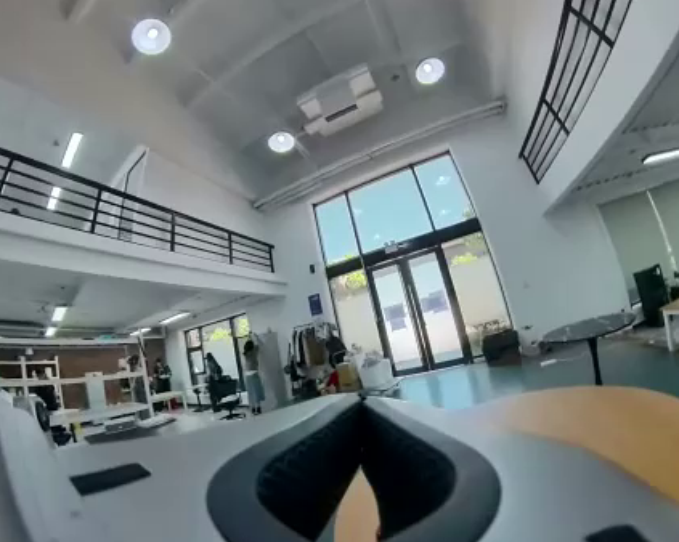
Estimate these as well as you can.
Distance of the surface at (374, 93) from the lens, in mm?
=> Roughly 3649mm.
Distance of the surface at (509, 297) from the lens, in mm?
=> Roughly 3528mm.
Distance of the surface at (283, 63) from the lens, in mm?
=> Roughly 3395mm.
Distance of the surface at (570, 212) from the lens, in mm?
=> Roughly 3141mm.
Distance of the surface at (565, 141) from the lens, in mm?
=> Roughly 2114mm.
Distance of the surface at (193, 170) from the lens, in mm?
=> Roughly 4256mm.
